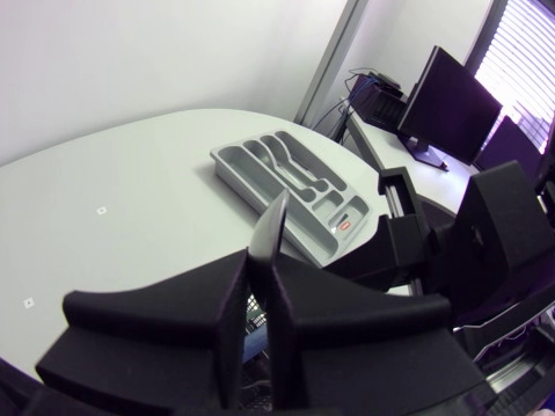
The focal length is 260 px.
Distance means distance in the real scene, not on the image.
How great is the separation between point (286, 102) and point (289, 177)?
718mm

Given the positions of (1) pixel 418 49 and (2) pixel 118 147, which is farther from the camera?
(1) pixel 418 49

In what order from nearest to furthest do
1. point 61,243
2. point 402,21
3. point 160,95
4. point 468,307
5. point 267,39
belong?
point 468,307, point 61,243, point 160,95, point 267,39, point 402,21

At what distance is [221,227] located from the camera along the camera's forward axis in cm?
51.4

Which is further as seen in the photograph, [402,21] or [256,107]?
[402,21]

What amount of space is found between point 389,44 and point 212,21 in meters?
1.710

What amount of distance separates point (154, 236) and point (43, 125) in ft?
1.361

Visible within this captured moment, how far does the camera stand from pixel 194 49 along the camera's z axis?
63.4cm

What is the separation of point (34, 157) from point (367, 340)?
717 mm

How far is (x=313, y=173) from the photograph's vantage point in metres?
0.740

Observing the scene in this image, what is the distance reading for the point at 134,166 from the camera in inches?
20.95

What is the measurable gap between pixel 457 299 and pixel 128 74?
747 millimetres

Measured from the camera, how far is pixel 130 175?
0.510 metres

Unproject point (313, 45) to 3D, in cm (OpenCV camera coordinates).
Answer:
(18.1, -74.4, 104.3)

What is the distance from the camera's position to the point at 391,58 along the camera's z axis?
5.669 feet

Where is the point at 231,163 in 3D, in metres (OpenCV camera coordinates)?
(-0.116, -0.110, 0.645)

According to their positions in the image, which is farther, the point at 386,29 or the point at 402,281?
the point at 386,29

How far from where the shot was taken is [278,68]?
99.2 cm

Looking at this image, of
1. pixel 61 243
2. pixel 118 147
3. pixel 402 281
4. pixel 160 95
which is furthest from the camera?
pixel 160 95

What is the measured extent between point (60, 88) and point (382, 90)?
50.97 inches

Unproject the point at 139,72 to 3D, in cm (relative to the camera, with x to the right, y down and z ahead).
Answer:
(-36.1, -35.6, 55.7)

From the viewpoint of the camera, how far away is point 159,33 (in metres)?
0.513

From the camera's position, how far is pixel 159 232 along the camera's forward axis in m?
0.451
